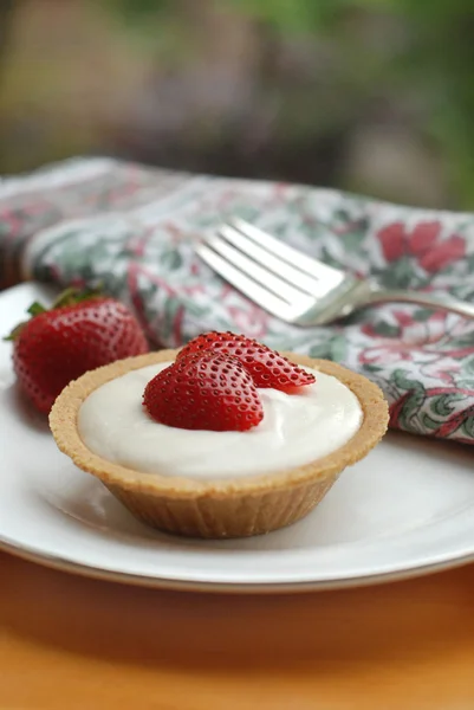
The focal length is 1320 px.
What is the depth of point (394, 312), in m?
0.414
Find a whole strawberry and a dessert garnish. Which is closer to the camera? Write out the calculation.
Whole strawberry: at (71, 343), depth ≈ 37.5 cm
Dessert garnish: at (253, 360), depth ≈ 32.6 cm
Depths: 32.6 < 37.5
Closer to the camera: dessert garnish
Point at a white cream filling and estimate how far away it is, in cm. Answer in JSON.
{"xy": [218, 450], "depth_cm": 30.1}
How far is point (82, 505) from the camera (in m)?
0.323
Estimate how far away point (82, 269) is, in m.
0.436
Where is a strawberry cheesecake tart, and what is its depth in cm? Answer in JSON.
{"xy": [218, 434], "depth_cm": 30.5}
